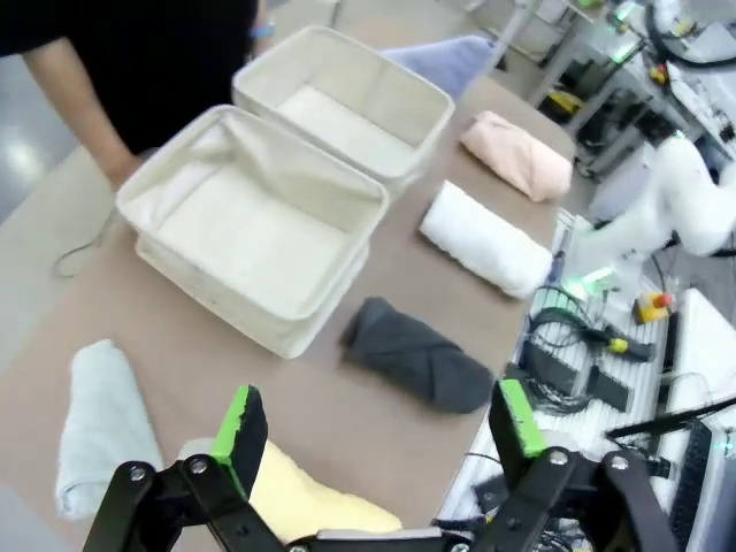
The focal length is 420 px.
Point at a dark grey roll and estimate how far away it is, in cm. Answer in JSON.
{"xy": [386, 342], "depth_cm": 49.2}
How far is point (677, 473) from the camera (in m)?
0.693
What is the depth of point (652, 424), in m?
0.583
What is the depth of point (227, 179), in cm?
60.1
